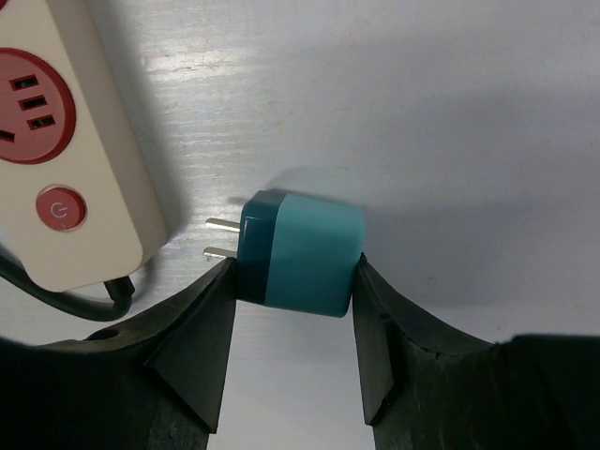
Question: Where along the depth axis is the surface at x=581, y=50, counting from the camera (mm)? Roughly is fine. Just the number.
Answer: 134

Question: Tell me the distance between the power strip at x=75, y=141 and the teal plug at x=300, y=253. (in mm) Roughly is fine. Just the number.
Answer: 86

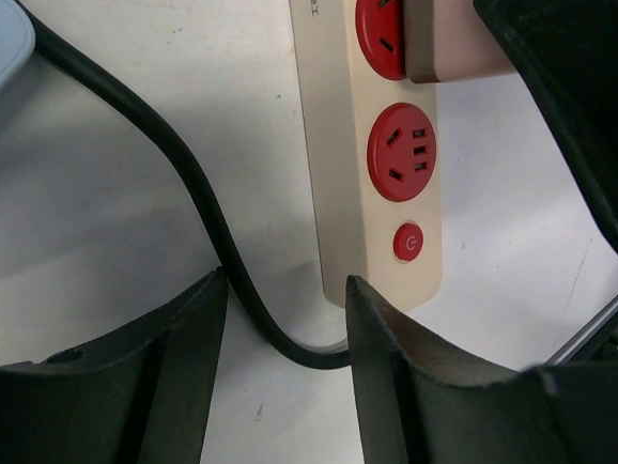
Question: Where along the depth axis is the surface at x=88, y=189, counting from the camera (mm)? Roughly is fine. Just the number.
Answer: 122

Question: Tell me the distance between the surface at x=386, y=308 and the switch at x=408, y=242. (in mm) Roughly is fine. Just the number.
Answer: 63

